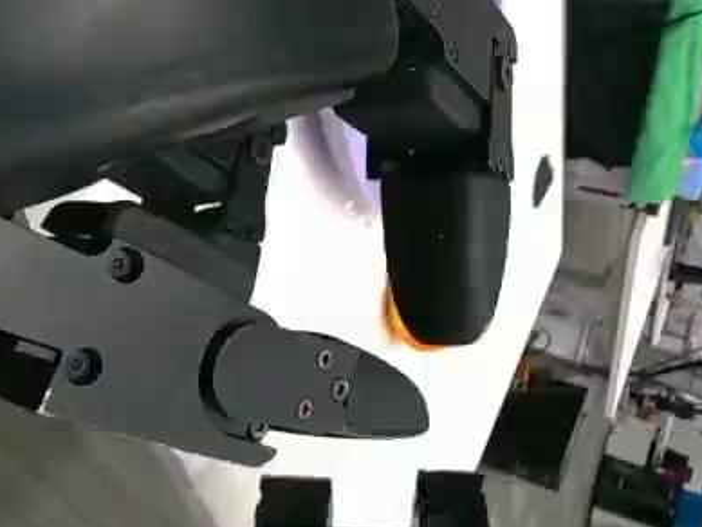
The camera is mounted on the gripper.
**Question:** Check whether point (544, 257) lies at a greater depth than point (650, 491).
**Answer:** No.

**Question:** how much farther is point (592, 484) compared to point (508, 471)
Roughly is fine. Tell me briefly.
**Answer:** by 2.1 metres

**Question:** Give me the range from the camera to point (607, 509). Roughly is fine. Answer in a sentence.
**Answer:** Point (607, 509) sits about 4.7 metres away.

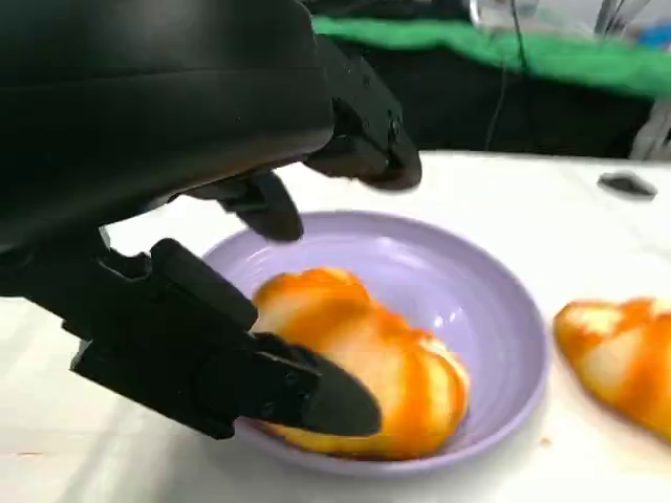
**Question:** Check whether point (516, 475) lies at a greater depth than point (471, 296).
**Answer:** No.

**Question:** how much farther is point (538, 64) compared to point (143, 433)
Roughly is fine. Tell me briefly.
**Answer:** by 0.5 metres

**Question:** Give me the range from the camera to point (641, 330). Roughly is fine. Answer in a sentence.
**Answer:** Point (641, 330) sits about 0.2 metres away.

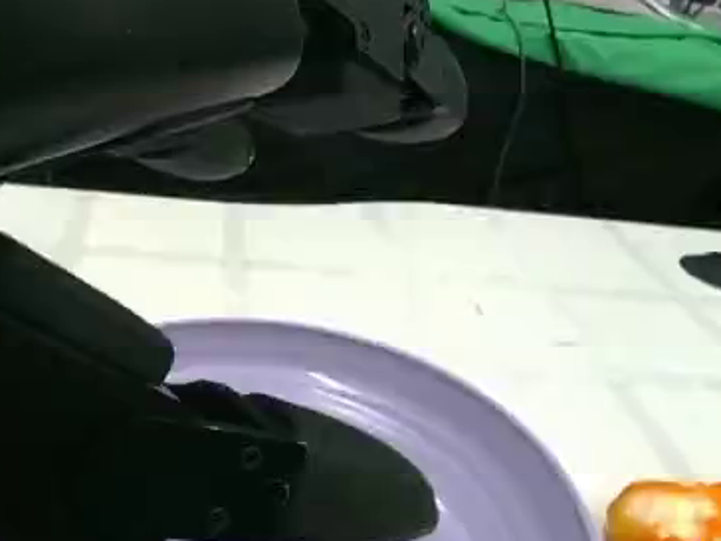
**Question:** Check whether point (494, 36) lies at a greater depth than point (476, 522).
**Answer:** Yes.

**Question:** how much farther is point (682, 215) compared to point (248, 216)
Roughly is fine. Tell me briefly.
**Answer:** by 0.4 metres

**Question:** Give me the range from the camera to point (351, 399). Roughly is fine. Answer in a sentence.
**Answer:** Point (351, 399) sits about 0.3 metres away.

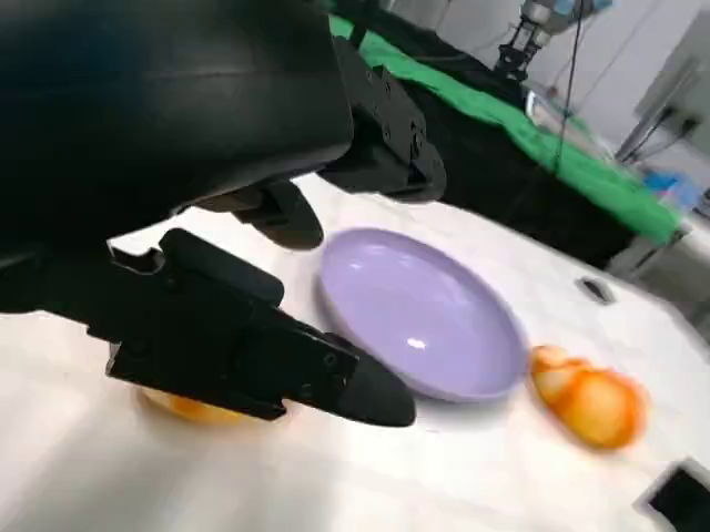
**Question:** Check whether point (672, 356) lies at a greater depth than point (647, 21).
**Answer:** No.

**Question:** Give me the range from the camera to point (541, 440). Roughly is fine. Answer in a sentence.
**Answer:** Point (541, 440) sits about 0.3 metres away.

